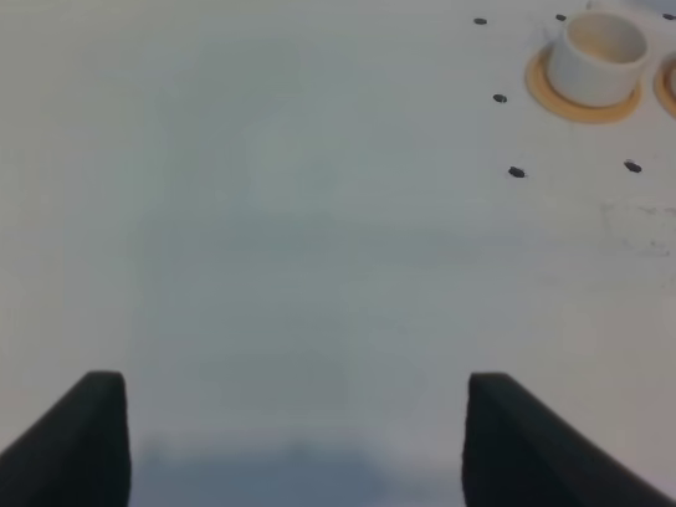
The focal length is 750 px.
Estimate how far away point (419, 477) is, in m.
0.310
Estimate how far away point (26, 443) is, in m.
0.095
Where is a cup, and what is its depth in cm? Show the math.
Position in the image: (603, 50)
Edge pixels: (576, 102), (619, 15)
Size in pixels = √((619 - 576)² + (102 - 15)²) = 97 px
Real size ≈ 5.6 cm
Distance from the camera = focal length · real size / size in pixels = 750 · 5.6 / 97 = 43.3 cm
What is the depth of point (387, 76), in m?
0.460
